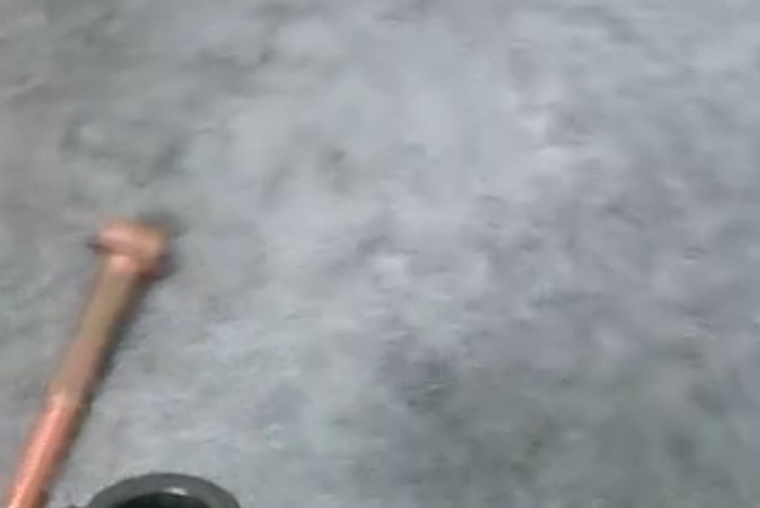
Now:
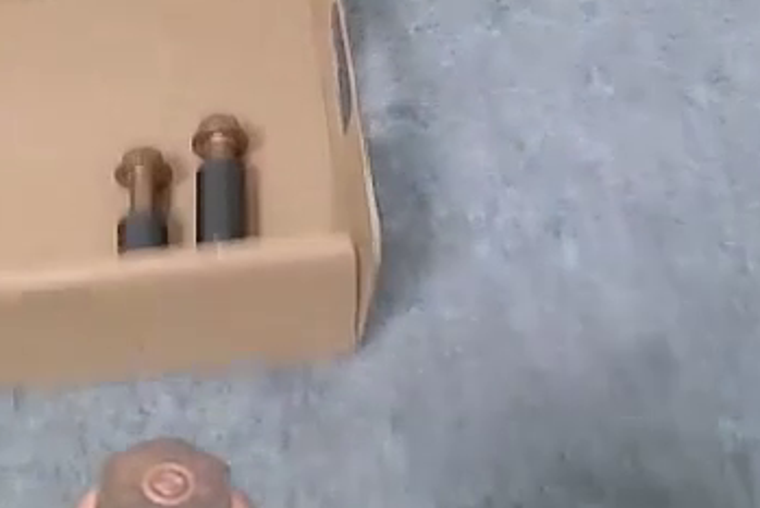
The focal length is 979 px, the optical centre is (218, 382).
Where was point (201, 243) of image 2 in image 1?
out of view
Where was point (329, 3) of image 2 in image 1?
out of view
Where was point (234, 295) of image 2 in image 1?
out of view
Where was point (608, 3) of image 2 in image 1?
out of view
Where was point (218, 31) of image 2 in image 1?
out of view
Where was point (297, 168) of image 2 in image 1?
out of view
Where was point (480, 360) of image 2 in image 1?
out of view
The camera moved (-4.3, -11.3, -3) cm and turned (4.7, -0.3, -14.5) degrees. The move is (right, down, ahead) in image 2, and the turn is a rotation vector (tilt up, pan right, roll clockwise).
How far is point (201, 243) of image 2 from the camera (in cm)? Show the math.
In image 1: out of view, so can't triangulate
Depth by eye ≈ 34.4 cm
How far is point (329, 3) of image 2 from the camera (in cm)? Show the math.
In image 1: out of view, so can't triangulate
Depth by eye ≈ 33.5 cm
